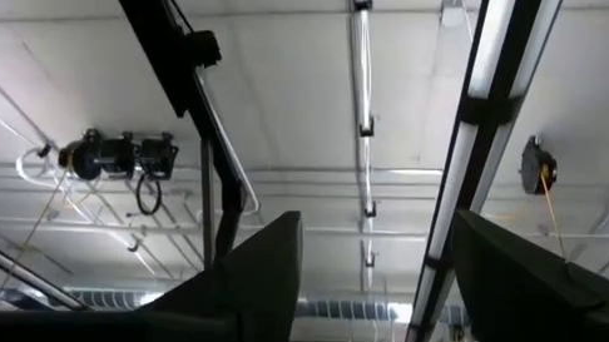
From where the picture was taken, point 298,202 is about 302 cm away.
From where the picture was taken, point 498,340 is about 8 cm away.
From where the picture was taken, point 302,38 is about 193 cm away.
